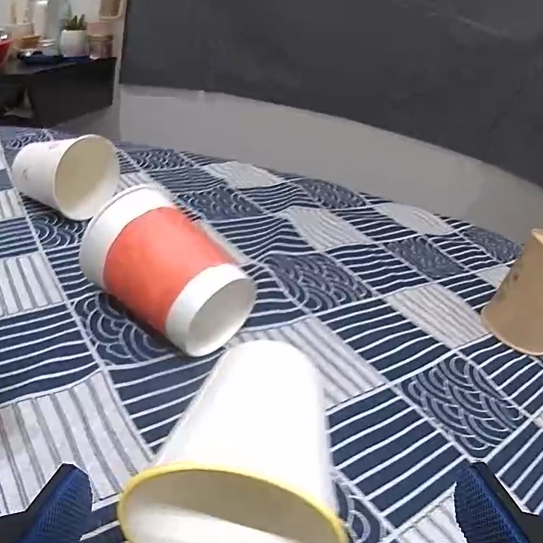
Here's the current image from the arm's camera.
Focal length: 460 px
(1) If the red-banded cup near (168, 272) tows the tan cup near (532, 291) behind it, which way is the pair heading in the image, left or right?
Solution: left
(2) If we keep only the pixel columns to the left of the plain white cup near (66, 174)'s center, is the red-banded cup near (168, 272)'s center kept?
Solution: no
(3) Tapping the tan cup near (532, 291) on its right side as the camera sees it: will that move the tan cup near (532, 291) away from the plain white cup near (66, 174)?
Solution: no
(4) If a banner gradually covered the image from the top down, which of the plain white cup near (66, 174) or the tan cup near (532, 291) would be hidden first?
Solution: the plain white cup
